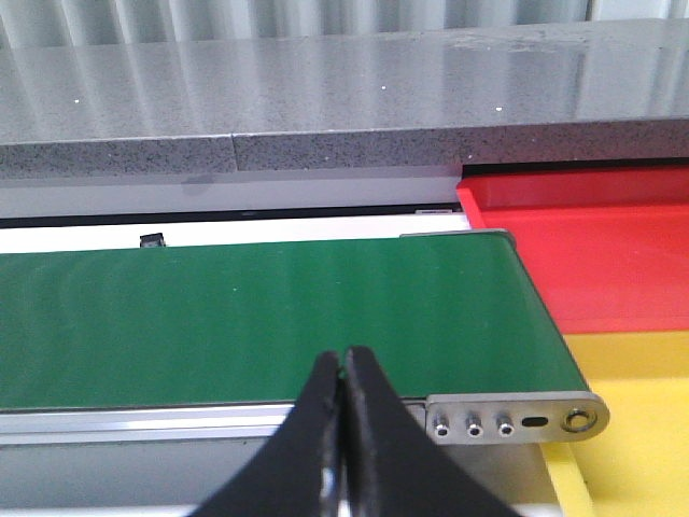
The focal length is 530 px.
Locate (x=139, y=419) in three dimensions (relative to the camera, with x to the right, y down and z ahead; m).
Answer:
(-0.093, 0.080, 0.247)

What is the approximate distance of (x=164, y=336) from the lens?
11.43 inches

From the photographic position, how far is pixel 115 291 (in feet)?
1.087

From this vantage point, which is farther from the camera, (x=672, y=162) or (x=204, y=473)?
(x=672, y=162)

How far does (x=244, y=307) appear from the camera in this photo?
0.309 metres

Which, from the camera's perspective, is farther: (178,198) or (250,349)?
(178,198)

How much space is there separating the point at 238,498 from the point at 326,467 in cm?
1.3

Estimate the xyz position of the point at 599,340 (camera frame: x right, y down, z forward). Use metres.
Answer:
(0.157, 0.058, 0.326)

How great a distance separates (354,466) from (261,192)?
482mm

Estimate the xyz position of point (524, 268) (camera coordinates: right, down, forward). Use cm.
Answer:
(11.4, 1.4, 33.0)

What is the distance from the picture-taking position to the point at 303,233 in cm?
52.7

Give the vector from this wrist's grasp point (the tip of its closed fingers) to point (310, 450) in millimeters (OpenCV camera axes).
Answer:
(-7, -3, -41)

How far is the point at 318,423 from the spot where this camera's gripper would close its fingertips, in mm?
35

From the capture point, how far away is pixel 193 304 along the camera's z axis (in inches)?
12.38

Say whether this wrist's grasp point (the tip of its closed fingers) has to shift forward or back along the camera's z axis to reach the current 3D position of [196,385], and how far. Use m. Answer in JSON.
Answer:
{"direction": "forward", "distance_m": 0.140}

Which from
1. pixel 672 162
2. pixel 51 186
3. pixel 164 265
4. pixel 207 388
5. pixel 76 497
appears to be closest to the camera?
pixel 207 388

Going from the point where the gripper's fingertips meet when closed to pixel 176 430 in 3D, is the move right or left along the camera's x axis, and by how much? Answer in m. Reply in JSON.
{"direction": "left", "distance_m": 0.080}

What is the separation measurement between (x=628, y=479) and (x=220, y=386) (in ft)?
0.689

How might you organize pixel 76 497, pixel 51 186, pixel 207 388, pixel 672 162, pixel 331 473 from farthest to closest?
pixel 51 186 → pixel 672 162 → pixel 76 497 → pixel 207 388 → pixel 331 473

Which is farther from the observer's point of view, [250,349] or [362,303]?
[362,303]

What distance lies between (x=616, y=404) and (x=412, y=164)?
278 mm

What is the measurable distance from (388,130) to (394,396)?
426 millimetres

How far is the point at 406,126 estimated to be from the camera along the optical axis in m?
0.496

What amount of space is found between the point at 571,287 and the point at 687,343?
4.11 inches

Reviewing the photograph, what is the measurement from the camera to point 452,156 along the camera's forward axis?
504 mm

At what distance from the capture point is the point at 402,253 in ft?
1.145

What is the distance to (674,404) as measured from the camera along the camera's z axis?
1.016 feet
